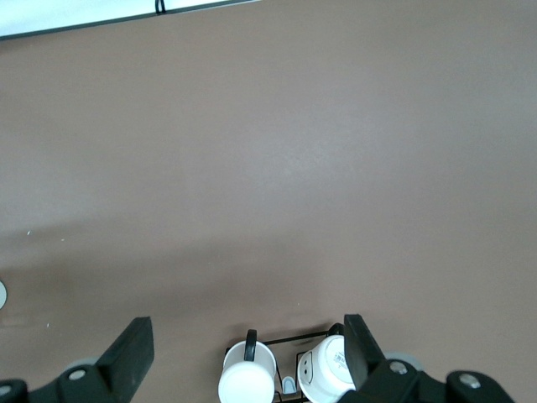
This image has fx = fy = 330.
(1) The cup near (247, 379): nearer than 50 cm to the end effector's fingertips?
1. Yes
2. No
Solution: 1. Yes
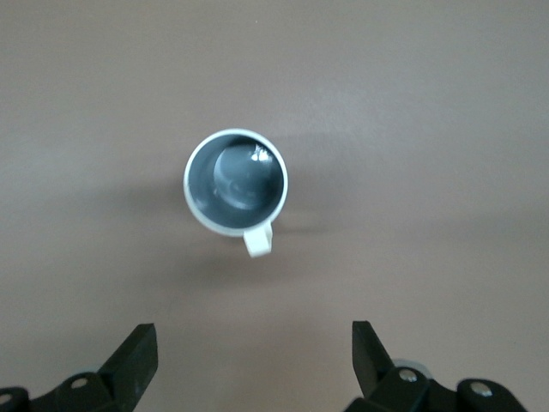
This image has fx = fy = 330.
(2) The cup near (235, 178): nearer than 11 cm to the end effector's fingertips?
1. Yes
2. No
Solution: 2. No
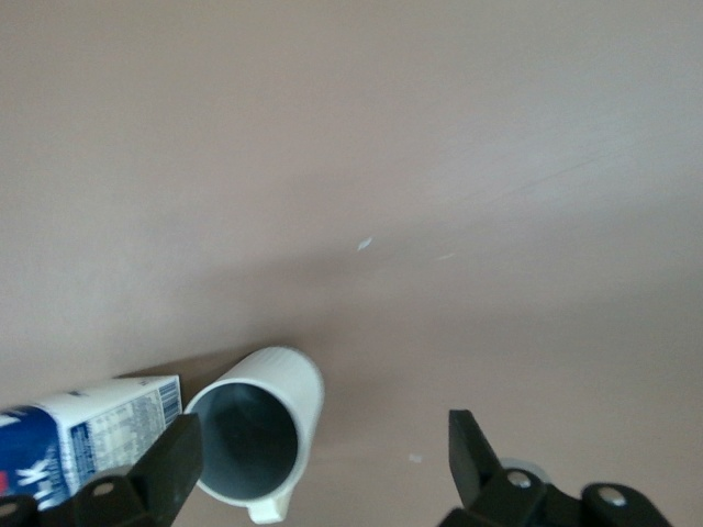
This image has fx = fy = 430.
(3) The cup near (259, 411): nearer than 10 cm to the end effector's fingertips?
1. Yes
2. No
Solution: 2. No
